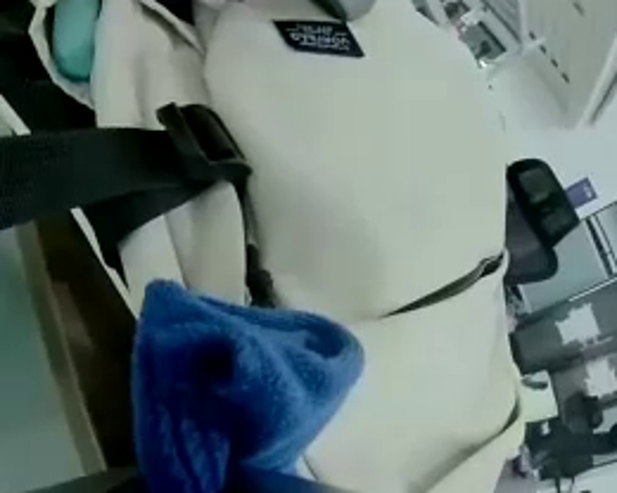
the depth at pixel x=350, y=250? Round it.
16 cm
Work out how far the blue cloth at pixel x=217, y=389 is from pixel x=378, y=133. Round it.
14 cm
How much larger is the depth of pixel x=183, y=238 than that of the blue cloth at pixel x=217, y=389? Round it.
4 cm
